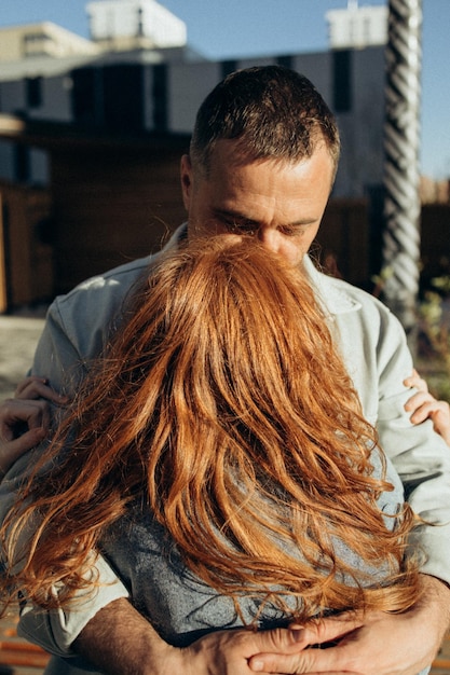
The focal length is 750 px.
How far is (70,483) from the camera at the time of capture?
147 centimetres

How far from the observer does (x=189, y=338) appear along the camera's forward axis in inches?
55.0

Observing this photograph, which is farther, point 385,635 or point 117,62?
point 117,62

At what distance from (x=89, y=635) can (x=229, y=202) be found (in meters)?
1.10

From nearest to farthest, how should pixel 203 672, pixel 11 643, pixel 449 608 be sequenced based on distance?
pixel 203 672 → pixel 449 608 → pixel 11 643

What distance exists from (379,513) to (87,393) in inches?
25.4

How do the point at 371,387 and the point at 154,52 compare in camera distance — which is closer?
the point at 371,387

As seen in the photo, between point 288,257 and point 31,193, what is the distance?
1397 centimetres

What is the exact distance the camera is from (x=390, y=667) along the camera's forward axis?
55.6 inches

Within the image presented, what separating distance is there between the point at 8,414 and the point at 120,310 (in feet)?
1.15

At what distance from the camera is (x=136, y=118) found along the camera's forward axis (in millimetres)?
19688

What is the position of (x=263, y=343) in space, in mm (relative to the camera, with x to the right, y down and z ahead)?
(73, 11, 1403)

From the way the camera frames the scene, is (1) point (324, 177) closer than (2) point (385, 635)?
No

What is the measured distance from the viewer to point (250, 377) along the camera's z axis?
140 cm

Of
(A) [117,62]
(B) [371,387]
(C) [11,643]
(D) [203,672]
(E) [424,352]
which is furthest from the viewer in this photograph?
(A) [117,62]

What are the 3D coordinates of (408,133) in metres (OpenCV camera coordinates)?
(0.97, -1.08, 3.97)

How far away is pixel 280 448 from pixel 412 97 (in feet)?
9.95

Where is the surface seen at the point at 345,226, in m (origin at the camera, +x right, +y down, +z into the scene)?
(2.52, -2.30, 15.57)

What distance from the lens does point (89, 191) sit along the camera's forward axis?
16.3 metres

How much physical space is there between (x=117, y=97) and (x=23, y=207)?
674 centimetres

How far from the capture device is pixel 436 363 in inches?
209

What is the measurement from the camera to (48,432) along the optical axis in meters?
1.64

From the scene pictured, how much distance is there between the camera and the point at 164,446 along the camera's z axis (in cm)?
141
